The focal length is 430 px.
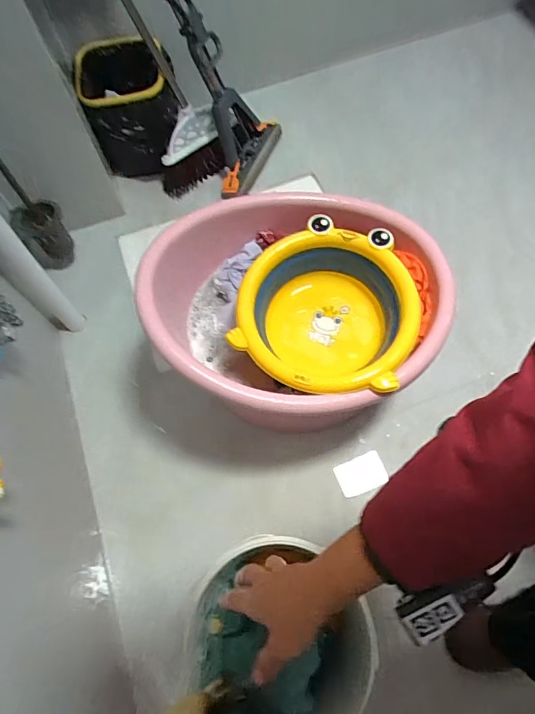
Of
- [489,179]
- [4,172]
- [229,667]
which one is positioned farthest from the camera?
[489,179]

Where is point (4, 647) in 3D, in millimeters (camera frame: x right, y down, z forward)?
(-331, 366, 541)

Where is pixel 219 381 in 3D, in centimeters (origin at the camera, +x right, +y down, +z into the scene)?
(-7.2, 3.7, 64.1)

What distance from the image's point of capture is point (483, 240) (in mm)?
1296

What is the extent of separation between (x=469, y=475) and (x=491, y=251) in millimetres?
1247

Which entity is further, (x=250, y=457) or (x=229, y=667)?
(x=250, y=457)

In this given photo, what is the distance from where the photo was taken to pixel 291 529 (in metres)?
0.933

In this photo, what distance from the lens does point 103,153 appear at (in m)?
1.064

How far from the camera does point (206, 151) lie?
1.155 m

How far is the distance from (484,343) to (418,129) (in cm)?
67.9

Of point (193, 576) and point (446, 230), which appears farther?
point (446, 230)

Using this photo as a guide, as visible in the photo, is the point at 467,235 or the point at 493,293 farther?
the point at 467,235

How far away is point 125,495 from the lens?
91.4 centimetres

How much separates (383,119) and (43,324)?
1087 millimetres

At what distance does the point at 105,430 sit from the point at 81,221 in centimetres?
59.0

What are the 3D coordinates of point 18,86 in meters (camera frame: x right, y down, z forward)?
(-0.518, -0.562, 0.893)

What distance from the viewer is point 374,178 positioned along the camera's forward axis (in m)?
1.319

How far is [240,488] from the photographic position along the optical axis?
94.7 centimetres

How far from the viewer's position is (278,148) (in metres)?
1.217

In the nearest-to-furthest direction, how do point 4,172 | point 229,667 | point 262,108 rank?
point 229,667 → point 4,172 → point 262,108

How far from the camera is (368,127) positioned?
127.2 centimetres

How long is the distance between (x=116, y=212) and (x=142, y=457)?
67.2cm

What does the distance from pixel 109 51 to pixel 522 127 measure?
1.223 m
